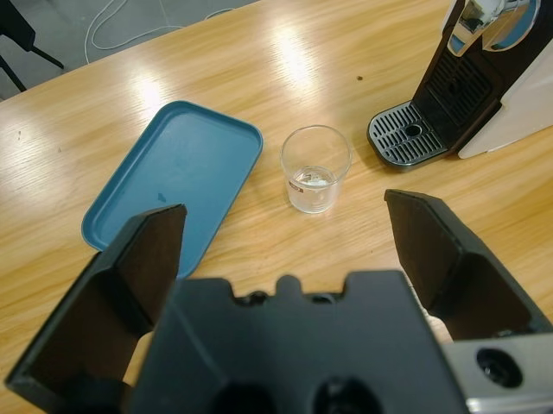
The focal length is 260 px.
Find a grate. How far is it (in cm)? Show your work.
Location: (402, 137)
Edge pixels: (384, 112), (420, 161)
Apparent size = √((420 − 384)² + (161 − 112)²) = 61 px
Physical size ≈ 8.0 cm
Distance from the camera = focal length × physical size / apparent size = 260 × 8.0 / 61 = 34.1 cm
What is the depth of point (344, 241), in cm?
31.0
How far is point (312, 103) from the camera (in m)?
0.38
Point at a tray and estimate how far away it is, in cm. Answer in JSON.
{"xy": [194, 155], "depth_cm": 36.2}
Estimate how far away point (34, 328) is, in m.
0.30
